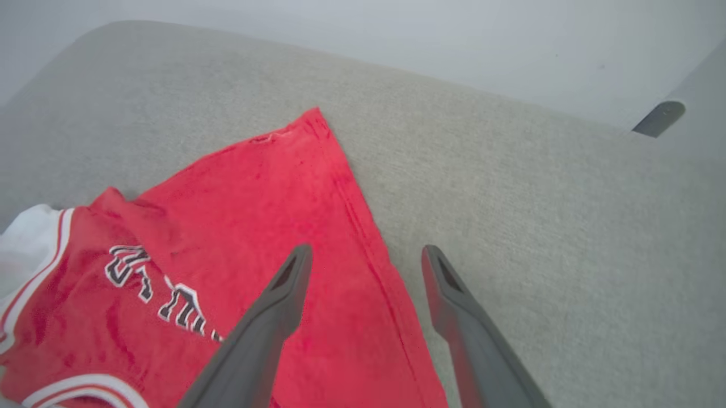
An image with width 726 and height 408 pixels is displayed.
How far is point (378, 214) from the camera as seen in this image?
0.801 feet

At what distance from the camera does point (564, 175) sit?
257 mm

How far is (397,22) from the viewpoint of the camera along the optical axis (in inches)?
17.67

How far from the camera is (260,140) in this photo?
0.290m

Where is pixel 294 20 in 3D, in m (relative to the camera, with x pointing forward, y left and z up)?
(0.511, 0.125, 0.338)

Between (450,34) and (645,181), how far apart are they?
328 millimetres

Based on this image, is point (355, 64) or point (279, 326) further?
point (355, 64)

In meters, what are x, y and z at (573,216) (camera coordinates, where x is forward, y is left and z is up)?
(0.239, -0.180, -0.011)

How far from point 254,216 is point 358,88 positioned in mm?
185

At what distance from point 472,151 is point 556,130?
0.318 feet

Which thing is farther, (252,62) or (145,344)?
(252,62)

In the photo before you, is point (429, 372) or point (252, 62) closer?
point (429, 372)

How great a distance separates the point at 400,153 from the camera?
27.2 centimetres

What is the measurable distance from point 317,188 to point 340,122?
8.2cm

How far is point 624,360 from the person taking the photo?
0.193m

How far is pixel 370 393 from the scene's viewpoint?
0.188 metres

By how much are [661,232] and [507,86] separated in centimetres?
32.7

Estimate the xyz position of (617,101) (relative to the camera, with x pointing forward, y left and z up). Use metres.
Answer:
(0.419, -0.391, 0.158)

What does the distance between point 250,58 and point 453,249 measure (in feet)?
1.135

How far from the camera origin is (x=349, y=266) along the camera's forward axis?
0.226 metres

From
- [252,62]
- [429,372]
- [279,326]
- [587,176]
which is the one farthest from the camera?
[252,62]

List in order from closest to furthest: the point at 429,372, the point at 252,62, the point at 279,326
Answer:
the point at 279,326 < the point at 429,372 < the point at 252,62

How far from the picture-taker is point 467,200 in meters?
0.247
